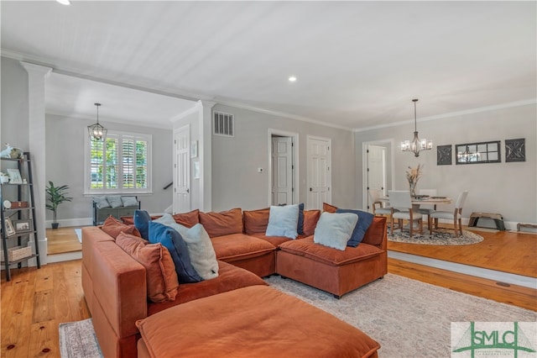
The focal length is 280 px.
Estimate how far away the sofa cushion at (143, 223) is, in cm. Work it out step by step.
Edges: (145, 210), (141, 237)
Real span ≈ 24.5 cm
Span in pixels = √((145 - 141)² + (237 - 210)²) = 27 px
Distance from the camera = focal length × real span / span in pixels = 280 × 24.5 / 27 = 254.1 cm
